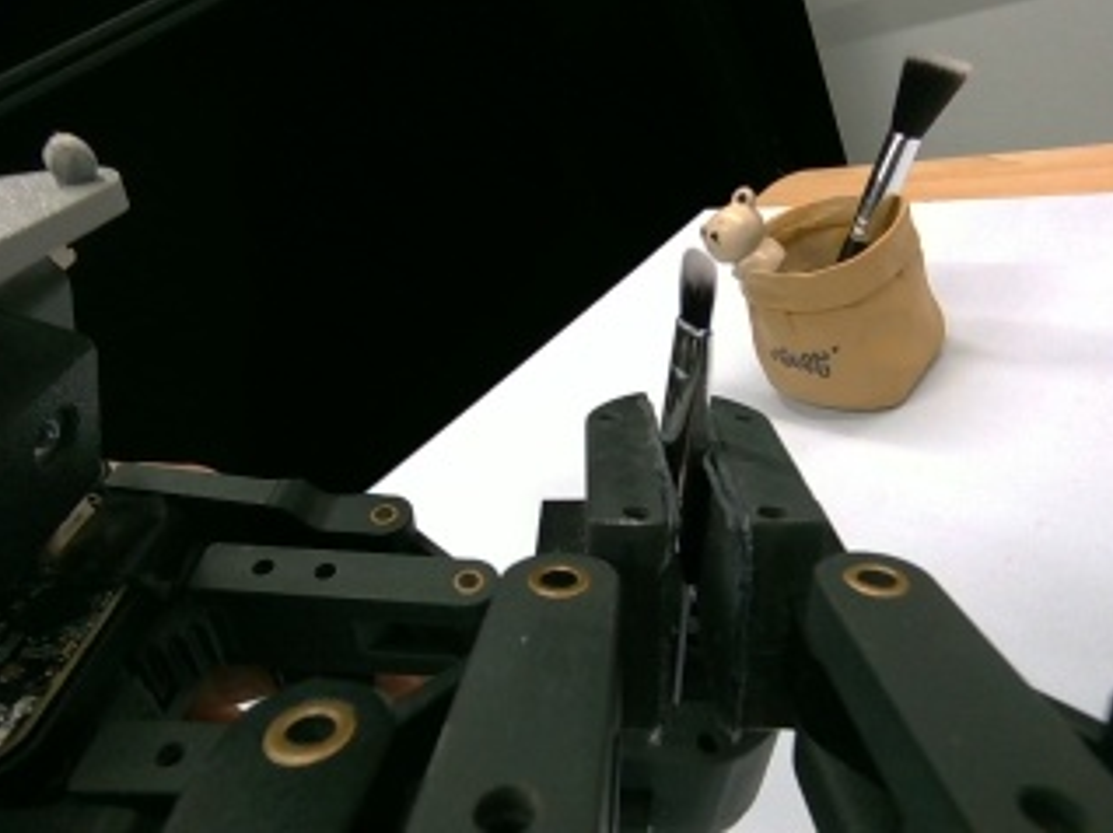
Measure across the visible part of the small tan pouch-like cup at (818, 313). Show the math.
Real span: about 7.5 cm
Edge pixels: (754, 332), (926, 283)
Apparent span = sqrt((926 - 754)^2 + (332 - 283)^2) = 179 px
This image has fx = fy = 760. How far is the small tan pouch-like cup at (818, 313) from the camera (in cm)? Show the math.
Depth = focal length * real span / apparent span = 760 * 7.5 / 179 = 31.8 cm
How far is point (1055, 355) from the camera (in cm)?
31.6
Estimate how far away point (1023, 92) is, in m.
1.39
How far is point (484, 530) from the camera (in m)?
0.41
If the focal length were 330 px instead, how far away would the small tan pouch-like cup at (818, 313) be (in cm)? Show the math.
Depth = focal length * real span / apparent span = 330 * 7.5 / 179 = 13.8 cm
